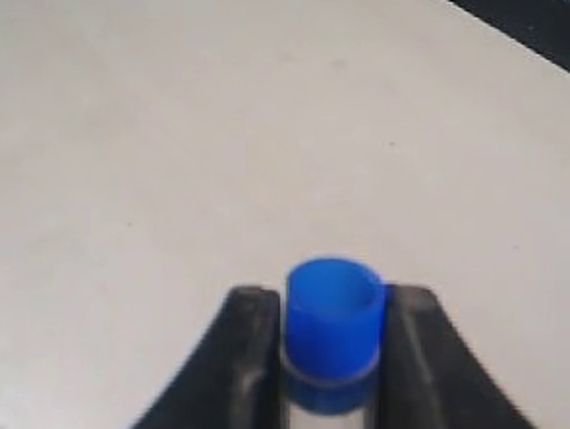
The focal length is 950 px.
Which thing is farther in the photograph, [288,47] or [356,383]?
[288,47]

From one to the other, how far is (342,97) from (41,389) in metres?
0.210

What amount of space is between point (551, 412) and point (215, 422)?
26.5 centimetres

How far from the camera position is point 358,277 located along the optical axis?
0.382ft

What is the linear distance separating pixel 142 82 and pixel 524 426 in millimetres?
439

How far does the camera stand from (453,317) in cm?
36.5

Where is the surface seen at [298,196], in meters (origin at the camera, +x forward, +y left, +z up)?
(0.424, -0.006, 0.008)

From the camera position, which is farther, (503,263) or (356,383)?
(503,263)

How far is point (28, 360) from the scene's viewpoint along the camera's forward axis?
0.365 metres

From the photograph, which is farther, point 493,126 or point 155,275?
point 493,126

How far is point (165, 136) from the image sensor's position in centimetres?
46.6

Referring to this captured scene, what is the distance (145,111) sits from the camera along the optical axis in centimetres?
48.3

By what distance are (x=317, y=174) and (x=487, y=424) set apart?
1.150 ft

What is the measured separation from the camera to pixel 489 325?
0.361 m

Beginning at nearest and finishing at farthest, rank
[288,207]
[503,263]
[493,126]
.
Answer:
[503,263] → [288,207] → [493,126]

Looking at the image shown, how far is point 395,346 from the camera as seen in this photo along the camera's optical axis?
0.334 feet

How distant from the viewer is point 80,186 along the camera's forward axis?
441 mm

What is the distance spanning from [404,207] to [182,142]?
116mm

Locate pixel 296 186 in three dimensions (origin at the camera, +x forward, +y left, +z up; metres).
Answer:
(0.430, -0.005, 0.013)

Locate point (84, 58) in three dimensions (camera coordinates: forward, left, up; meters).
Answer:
(0.527, 0.111, 0.086)

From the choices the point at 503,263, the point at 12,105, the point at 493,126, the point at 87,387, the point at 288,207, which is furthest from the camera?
the point at 12,105

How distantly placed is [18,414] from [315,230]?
0.443ft

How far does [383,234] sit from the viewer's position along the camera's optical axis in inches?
15.83
